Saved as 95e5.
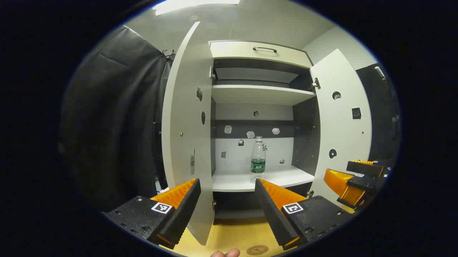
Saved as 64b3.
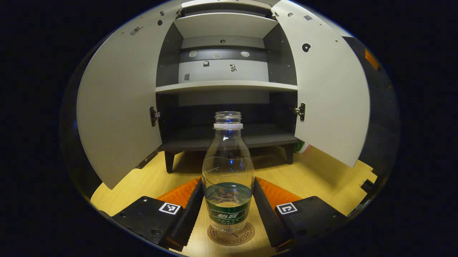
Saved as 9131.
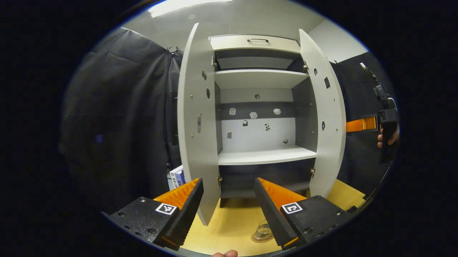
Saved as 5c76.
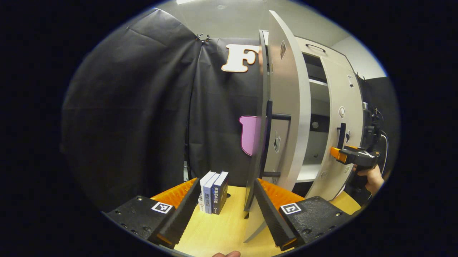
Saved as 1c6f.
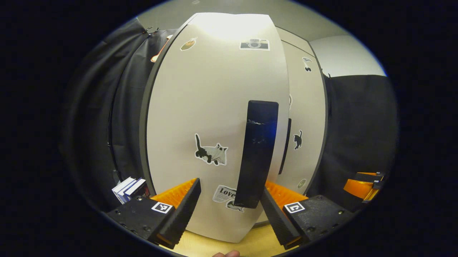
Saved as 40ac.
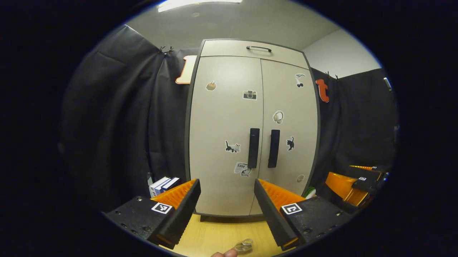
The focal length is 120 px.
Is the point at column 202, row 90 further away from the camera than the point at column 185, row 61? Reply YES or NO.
NO

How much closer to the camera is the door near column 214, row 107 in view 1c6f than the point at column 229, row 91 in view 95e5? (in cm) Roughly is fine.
33 centimetres

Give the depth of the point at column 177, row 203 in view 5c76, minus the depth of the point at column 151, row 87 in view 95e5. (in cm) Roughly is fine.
-54 centimetres

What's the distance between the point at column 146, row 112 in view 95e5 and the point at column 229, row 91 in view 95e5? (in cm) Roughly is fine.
55 centimetres

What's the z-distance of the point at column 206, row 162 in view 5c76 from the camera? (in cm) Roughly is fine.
76 centimetres

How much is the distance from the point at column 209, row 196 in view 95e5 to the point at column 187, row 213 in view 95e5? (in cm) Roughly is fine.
28 centimetres

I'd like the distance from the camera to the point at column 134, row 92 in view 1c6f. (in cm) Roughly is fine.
45 centimetres

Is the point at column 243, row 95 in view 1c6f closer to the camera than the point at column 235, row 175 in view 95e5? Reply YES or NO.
YES

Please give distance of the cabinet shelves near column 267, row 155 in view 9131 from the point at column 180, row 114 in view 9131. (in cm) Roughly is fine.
46 centimetres

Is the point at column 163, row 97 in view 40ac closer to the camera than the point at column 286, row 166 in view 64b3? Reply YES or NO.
NO

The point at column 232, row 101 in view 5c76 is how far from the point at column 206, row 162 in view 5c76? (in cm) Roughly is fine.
50 centimetres

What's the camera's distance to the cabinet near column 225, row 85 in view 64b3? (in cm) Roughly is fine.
30 centimetres

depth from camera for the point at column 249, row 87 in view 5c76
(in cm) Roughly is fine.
68 centimetres

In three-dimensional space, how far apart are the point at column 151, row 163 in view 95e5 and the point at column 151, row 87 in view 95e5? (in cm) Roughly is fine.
60 centimetres

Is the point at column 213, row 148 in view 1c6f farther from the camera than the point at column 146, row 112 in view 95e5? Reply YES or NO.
NO

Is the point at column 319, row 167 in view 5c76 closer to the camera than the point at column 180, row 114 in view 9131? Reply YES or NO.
NO

